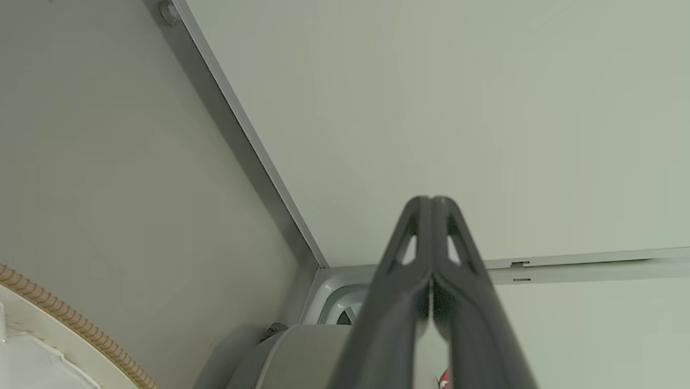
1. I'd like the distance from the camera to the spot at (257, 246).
around 0.960 m
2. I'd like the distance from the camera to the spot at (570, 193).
around 0.730 m
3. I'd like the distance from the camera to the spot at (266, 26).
around 0.692 m
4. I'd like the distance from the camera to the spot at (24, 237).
around 0.546 m
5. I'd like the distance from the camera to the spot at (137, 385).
around 0.465 m
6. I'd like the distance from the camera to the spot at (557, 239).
around 0.799 m
